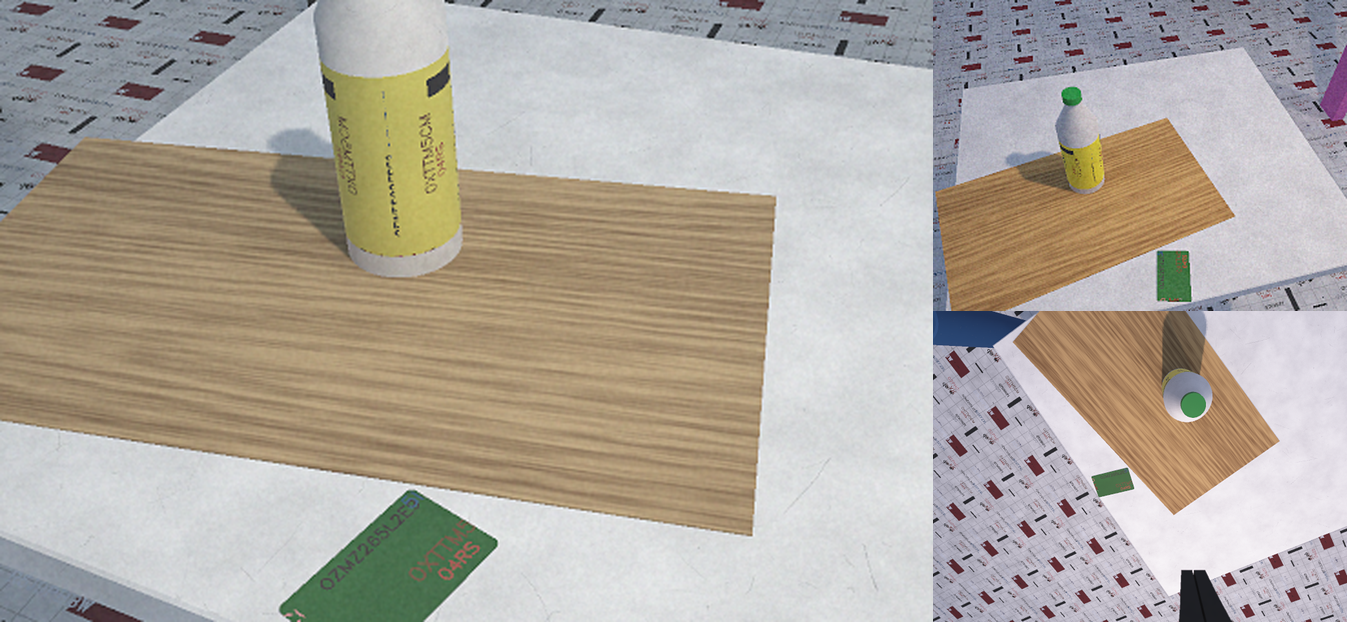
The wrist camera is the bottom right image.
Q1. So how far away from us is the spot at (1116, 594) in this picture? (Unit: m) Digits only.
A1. 1.612

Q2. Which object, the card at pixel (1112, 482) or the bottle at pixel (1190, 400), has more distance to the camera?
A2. card

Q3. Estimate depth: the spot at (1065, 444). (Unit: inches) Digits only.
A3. 23.5

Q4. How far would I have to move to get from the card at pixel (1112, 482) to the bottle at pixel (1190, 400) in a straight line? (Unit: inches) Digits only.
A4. 13.0

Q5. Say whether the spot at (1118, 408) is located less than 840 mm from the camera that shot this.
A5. yep

